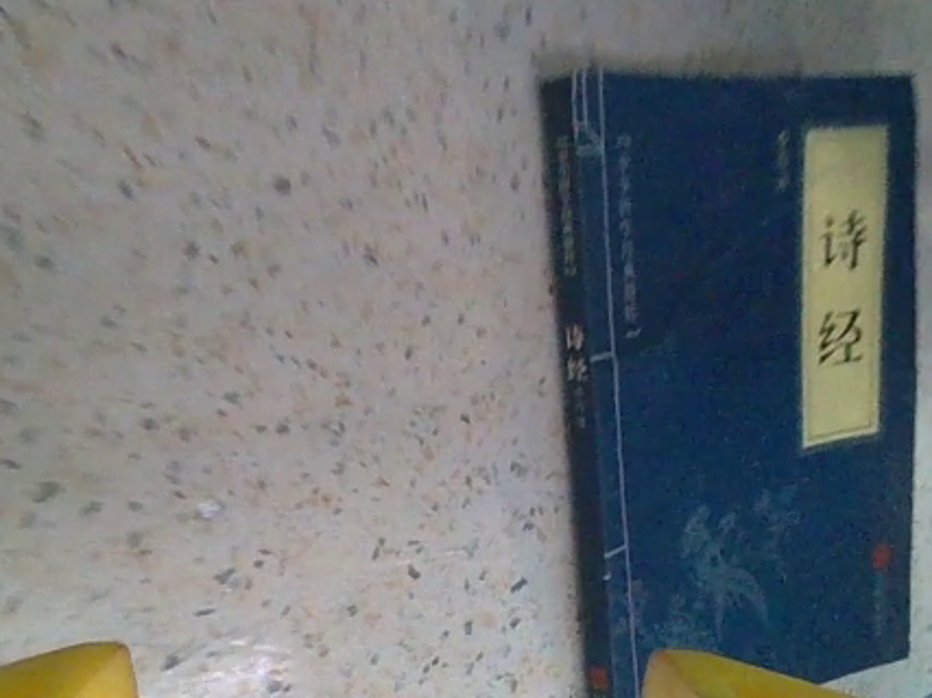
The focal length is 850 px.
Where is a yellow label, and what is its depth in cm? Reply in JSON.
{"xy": [843, 155], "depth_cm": 24.1}
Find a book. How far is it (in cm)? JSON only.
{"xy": [732, 214], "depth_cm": 22.5}
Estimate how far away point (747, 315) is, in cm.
23.2
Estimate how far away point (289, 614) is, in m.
0.168
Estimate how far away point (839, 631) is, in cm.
26.5
